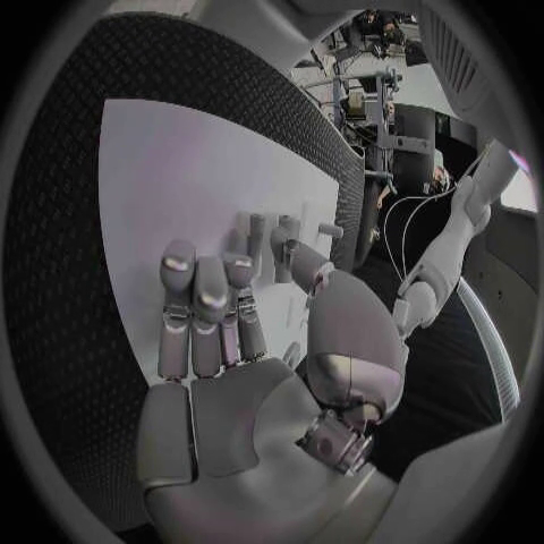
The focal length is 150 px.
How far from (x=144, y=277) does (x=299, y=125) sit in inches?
9.14

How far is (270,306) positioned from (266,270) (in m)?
0.049

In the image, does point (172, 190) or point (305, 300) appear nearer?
point (172, 190)

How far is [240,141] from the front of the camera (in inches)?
4.75

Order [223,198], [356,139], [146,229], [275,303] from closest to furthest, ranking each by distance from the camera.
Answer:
[146,229]
[223,198]
[275,303]
[356,139]

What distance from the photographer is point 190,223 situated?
0.358 feet

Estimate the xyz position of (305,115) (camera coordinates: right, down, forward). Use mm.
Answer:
(56, -187, 178)

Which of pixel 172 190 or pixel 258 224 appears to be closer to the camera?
pixel 172 190

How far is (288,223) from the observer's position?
0.153 metres

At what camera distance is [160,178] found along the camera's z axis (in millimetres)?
83

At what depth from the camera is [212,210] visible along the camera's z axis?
0.120 m

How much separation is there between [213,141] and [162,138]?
4.2cm

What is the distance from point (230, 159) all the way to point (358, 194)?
537 millimetres

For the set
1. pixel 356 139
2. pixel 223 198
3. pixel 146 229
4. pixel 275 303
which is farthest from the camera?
pixel 356 139

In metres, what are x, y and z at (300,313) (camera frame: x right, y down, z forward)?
(0.067, 0.069, 0.299)

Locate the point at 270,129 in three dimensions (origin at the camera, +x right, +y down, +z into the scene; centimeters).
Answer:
(0.3, -12.6, 14.1)

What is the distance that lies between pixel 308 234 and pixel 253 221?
0.445 ft

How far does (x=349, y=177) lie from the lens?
36.8 centimetres

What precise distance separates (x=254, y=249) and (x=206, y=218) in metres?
0.048

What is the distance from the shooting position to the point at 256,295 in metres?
0.186

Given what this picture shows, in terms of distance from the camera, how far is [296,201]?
0.200 m

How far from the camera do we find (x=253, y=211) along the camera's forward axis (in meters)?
0.152

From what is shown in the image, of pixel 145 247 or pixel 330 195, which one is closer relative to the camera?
pixel 145 247
